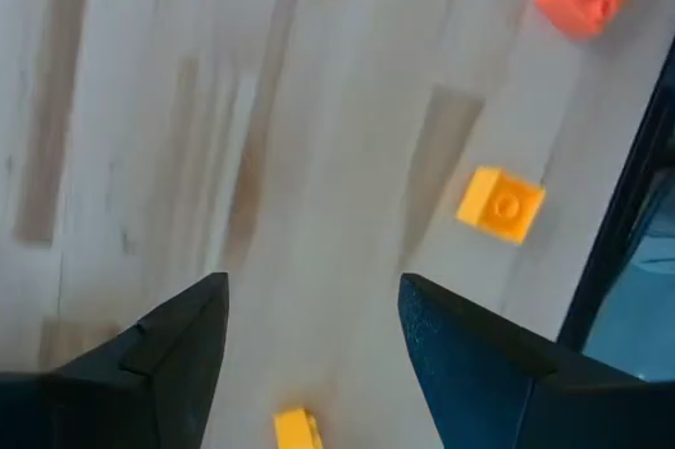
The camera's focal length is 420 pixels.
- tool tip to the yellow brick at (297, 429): 18 cm
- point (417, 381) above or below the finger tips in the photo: below
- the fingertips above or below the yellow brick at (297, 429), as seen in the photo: above
